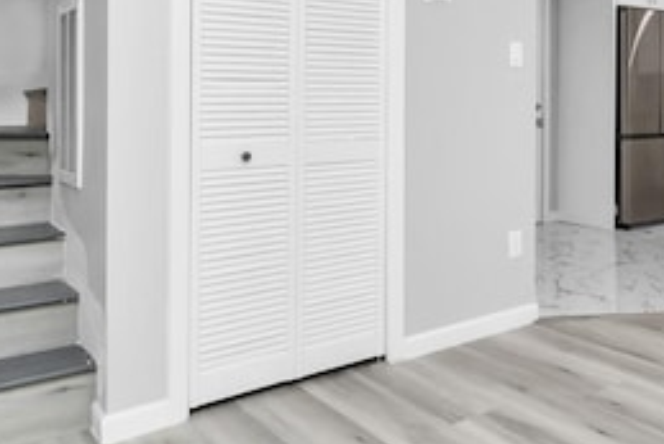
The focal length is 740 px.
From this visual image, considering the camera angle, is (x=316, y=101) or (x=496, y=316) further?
(x=496, y=316)

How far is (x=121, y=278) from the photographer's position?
2705mm

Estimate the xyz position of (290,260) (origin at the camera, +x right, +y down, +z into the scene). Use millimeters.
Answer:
(-128, 131, 2996)

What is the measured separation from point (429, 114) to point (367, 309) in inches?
33.5

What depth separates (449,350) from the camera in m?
3.36

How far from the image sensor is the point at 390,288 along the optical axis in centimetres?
322

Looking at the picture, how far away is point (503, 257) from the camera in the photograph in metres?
3.51

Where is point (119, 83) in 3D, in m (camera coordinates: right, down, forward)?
(-0.66, -0.46, 2.61)

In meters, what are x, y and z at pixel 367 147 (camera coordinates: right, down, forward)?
(0.16, -0.31, 3.09)

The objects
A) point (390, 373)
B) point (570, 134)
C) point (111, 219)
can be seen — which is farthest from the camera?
point (570, 134)

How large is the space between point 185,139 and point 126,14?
45 centimetres

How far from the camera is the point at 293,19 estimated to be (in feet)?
9.31

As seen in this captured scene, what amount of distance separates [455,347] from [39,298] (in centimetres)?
161

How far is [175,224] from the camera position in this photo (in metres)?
2.75

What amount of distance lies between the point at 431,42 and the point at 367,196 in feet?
2.35

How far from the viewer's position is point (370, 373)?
10.4 feet

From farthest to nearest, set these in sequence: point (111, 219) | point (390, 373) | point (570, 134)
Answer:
point (570, 134)
point (390, 373)
point (111, 219)

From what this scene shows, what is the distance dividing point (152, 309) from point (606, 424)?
157 centimetres

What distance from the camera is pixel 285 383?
3.10 m

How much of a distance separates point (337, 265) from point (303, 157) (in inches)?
18.0

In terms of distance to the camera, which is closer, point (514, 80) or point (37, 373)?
point (37, 373)

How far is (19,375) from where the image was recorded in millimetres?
2844

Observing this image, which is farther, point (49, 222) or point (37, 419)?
point (49, 222)
